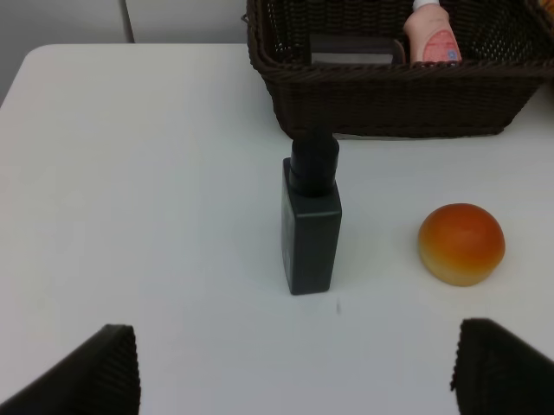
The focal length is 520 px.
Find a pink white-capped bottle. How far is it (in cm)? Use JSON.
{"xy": [430, 37], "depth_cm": 54.8}
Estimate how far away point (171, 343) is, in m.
0.398
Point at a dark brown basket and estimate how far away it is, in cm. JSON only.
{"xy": [389, 105], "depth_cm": 49.5}
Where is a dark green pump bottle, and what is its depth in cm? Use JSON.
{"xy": [312, 225], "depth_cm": 35.8}
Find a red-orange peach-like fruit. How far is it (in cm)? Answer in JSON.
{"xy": [461, 243], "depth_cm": 41.6}
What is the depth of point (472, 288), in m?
0.437
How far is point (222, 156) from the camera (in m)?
0.527
